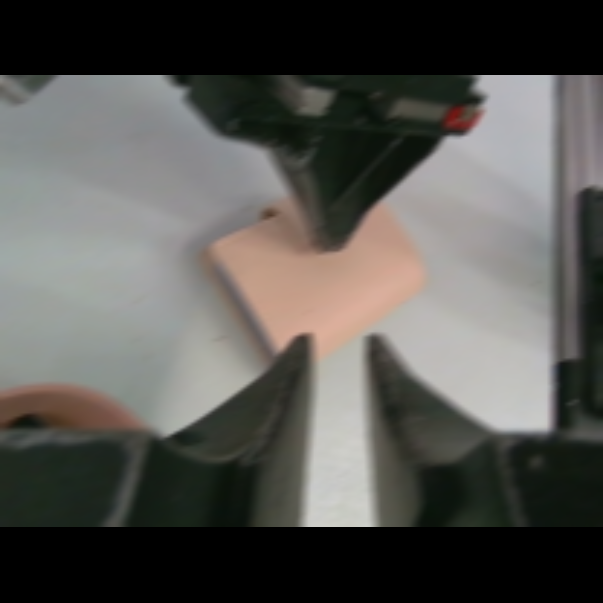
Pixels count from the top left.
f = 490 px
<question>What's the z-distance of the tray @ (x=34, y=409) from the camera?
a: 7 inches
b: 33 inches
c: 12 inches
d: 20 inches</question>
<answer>a</answer>
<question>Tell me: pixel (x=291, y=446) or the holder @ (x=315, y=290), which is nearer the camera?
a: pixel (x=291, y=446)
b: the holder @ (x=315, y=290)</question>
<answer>a</answer>
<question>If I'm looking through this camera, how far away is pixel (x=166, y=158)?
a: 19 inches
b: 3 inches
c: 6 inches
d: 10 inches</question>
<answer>d</answer>
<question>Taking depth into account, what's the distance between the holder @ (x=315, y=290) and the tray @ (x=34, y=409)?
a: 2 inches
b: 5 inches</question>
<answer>b</answer>
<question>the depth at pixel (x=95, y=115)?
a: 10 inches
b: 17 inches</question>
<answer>a</answer>
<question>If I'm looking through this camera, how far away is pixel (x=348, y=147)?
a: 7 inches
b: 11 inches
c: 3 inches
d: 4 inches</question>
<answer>a</answer>
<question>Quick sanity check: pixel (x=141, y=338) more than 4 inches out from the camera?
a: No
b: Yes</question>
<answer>b</answer>
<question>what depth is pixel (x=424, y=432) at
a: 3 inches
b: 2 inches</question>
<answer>a</answer>
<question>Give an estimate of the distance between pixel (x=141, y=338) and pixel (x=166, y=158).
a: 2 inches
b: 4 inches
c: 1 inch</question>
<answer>b</answer>
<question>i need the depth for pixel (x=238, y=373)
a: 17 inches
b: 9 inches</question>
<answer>b</answer>
